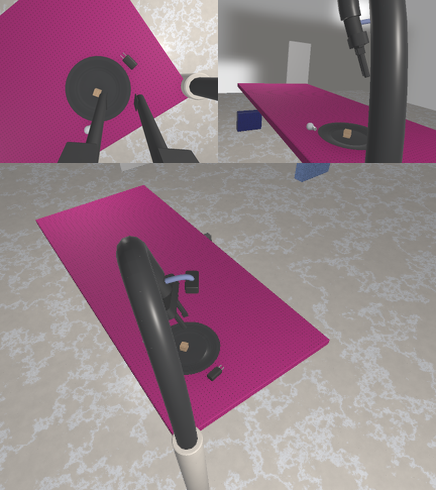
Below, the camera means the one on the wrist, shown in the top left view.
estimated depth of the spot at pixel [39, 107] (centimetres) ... 38.8
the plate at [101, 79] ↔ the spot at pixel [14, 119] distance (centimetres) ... 38.3
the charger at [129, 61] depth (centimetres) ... 33.4
